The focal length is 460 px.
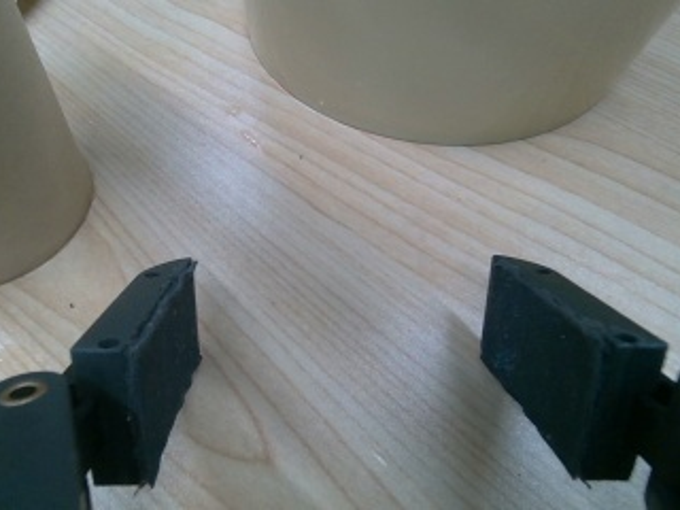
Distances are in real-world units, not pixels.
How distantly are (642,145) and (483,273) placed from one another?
7.1cm

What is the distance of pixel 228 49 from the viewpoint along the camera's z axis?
0.157m

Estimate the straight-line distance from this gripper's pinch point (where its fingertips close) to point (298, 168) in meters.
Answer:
0.040

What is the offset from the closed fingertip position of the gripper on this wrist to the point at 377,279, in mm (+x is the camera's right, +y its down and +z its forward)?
(10, -2, 3)

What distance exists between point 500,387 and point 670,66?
135mm

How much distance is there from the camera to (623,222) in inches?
5.13

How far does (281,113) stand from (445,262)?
6.9 centimetres

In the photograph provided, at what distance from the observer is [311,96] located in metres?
0.141

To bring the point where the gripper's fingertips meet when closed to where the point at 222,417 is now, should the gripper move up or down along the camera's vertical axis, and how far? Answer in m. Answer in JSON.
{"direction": "down", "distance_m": 0.026}

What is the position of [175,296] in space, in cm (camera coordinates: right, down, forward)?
(-2.9, 0.7, 8.0)

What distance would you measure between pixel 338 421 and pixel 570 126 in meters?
0.115

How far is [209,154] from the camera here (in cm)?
13.3

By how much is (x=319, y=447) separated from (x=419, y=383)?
0.026 m

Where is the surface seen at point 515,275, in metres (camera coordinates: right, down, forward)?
(0.030, 0.004, 0.083)

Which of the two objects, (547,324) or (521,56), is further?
(521,56)

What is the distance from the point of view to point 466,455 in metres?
0.096

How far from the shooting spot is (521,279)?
3.19 inches

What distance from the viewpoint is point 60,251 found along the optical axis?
0.371ft

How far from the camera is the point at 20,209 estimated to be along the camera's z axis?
9.6 cm

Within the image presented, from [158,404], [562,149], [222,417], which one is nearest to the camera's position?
[158,404]

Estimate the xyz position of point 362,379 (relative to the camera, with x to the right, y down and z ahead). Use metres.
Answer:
(0.005, 0.028, 0.103)

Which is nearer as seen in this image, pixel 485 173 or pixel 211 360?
pixel 211 360

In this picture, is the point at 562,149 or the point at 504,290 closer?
the point at 504,290

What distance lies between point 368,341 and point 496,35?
7.6 centimetres

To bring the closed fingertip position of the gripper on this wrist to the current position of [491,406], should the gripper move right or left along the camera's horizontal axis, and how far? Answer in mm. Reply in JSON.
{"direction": "right", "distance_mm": 33}

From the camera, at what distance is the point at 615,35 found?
11.8 cm

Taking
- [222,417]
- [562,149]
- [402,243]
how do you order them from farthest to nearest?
1. [562,149]
2. [402,243]
3. [222,417]
